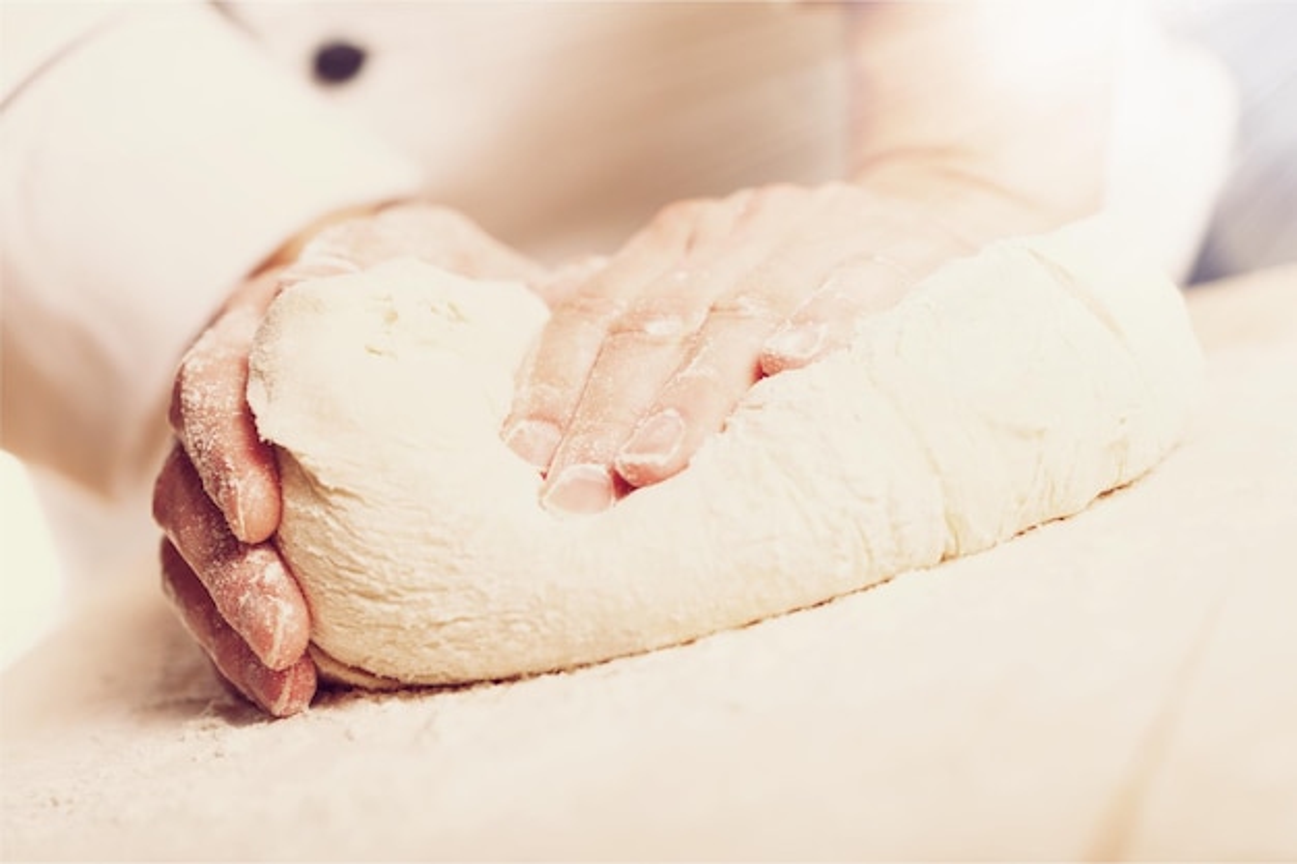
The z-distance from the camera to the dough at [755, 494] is 0.505 metres.
